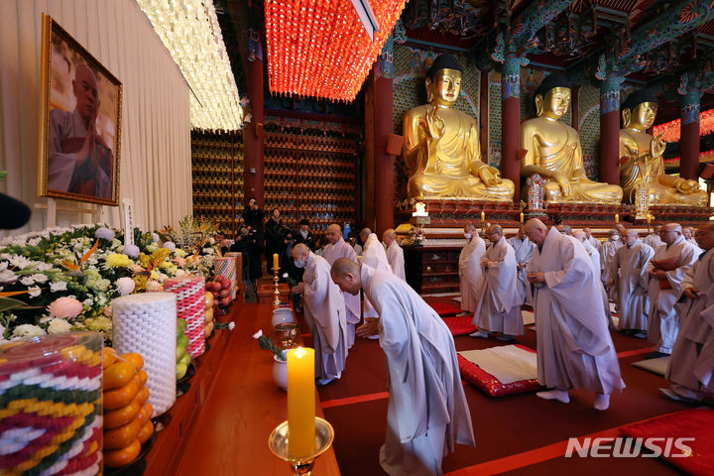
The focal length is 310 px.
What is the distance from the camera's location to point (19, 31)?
1.55m

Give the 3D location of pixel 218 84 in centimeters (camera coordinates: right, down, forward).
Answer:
(-184, -204, 407)

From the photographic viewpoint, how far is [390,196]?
26.5ft

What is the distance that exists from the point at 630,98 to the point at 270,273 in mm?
15518

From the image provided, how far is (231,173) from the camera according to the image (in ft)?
28.1

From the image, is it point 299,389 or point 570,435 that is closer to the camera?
point 299,389

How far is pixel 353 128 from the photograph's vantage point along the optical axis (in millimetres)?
9906

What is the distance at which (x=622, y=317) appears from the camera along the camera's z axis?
465 centimetres

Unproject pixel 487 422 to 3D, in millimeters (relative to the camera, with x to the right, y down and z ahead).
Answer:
(1023, 1451, 2395)

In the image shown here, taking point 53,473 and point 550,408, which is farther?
point 550,408

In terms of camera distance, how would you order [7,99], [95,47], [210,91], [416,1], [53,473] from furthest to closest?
1. [416,1]
2. [210,91]
3. [95,47]
4. [7,99]
5. [53,473]

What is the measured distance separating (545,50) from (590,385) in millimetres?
11244

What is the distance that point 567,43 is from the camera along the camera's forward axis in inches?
382

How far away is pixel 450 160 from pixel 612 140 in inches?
250

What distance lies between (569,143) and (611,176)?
1909 millimetres

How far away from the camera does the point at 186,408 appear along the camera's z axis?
112 cm

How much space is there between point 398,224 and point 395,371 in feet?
24.3

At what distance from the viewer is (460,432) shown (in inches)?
71.3

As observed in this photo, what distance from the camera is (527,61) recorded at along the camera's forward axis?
377 inches

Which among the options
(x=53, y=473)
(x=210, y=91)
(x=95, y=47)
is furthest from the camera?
(x=210, y=91)

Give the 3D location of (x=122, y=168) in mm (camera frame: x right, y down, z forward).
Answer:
(-1937, -578, 2521)

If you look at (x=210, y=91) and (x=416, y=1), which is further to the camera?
(x=416, y=1)

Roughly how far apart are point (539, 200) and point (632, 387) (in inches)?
280
